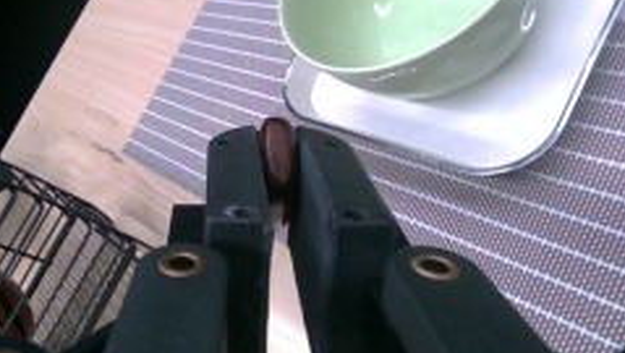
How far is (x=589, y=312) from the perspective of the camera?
228mm

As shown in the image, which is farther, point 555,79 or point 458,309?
point 555,79

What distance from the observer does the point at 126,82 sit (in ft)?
1.515

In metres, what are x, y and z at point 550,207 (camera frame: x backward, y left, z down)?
(-0.248, -0.093, 0.012)

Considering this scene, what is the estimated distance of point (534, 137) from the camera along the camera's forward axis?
258 mm

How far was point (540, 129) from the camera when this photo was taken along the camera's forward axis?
0.846ft

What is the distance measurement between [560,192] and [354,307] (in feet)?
0.629

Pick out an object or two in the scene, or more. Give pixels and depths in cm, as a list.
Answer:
- spoon handle [278,171]: 10.3 cm

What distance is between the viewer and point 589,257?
23.4cm

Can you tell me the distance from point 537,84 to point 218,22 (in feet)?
0.795

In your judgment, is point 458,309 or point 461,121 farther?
point 461,121

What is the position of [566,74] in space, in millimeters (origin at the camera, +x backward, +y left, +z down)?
(-261, -107, -44)

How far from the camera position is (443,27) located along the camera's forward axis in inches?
11.66

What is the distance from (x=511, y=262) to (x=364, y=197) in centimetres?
18.2

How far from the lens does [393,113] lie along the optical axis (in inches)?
11.83

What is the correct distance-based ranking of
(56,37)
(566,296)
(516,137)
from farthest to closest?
(56,37) > (516,137) > (566,296)

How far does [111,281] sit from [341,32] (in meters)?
0.206

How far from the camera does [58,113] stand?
1.681ft
